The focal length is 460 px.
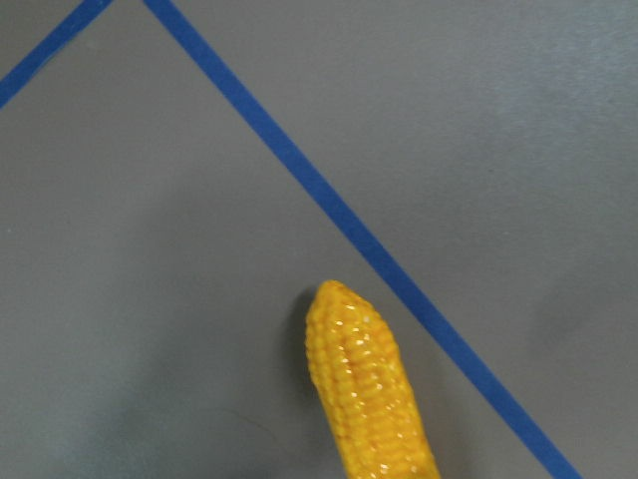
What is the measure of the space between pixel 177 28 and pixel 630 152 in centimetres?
20.5

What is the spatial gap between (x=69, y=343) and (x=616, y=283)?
252mm

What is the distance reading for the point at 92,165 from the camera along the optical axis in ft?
0.708

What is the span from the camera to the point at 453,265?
0.668 feet

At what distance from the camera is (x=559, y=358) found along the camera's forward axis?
202 mm

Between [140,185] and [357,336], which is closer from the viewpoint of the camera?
[357,336]

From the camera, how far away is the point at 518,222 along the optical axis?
200mm

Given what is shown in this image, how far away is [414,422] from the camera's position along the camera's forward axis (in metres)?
0.176

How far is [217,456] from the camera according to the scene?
0.719ft

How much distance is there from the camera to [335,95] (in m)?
0.204

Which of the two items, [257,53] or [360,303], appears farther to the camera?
[257,53]

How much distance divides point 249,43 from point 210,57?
0.74 inches

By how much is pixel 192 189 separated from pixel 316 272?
69 millimetres

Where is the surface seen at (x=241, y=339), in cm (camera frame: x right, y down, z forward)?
(-3.6, 4.7, 21.4)

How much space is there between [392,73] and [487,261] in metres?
0.093

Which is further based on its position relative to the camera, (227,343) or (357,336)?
(227,343)

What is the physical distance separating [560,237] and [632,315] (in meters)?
0.046

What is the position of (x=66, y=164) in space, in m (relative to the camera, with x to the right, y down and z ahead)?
(-0.119, -0.035, 0.217)

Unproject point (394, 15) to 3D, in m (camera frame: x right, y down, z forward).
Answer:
(0.033, -0.096, 0.199)

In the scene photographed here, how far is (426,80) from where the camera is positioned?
20.0 cm

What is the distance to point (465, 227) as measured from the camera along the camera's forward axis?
0.202m
